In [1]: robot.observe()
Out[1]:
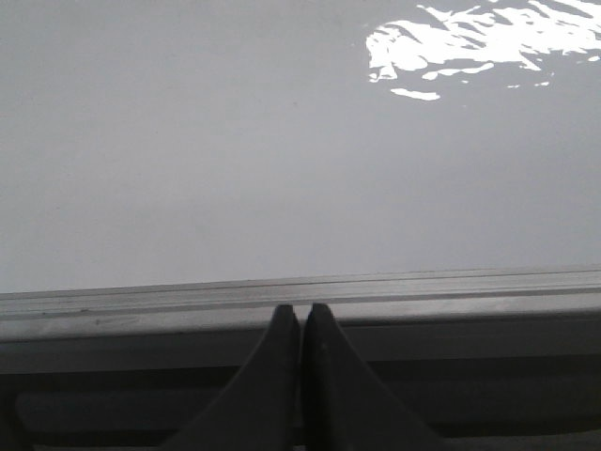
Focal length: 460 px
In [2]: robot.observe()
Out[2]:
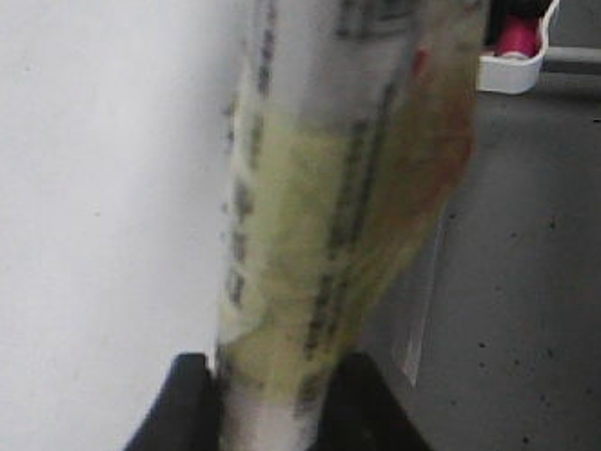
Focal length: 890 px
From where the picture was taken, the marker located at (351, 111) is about 75 millimetres away.
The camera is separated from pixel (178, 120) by 201 millimetres.
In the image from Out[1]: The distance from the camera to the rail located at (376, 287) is 196 millimetres.
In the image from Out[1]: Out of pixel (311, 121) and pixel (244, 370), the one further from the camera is pixel (311, 121).
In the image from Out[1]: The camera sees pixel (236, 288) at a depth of 202 millimetres.
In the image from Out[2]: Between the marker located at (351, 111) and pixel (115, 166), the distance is 125 millimetres.
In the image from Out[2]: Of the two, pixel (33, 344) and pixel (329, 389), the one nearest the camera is pixel (329, 389).
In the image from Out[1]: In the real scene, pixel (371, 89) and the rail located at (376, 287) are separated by 90 millimetres, point to point.
